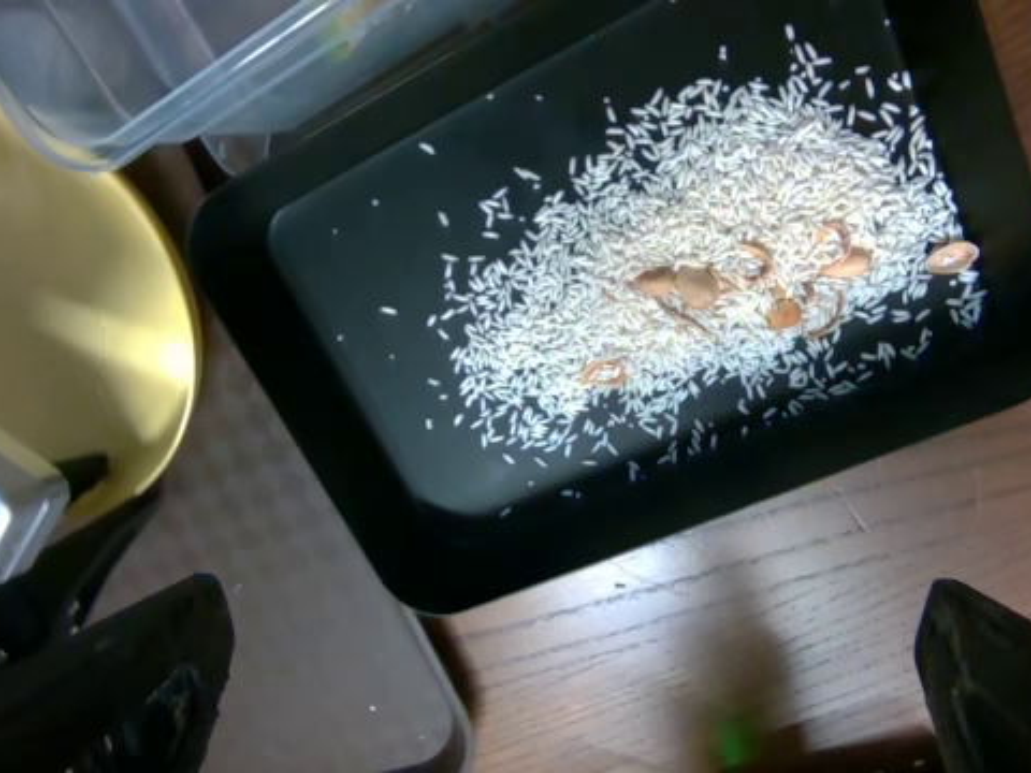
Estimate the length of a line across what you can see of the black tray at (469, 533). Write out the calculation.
Real size ~ 27.0 cm
Edges: (268, 394), (1011, 116)
Size in pixels = sqrt((1011 - 268)**2 + (394 - 116)**2) = 793 px
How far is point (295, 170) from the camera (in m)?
0.27
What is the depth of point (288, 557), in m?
0.33
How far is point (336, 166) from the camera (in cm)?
27.0
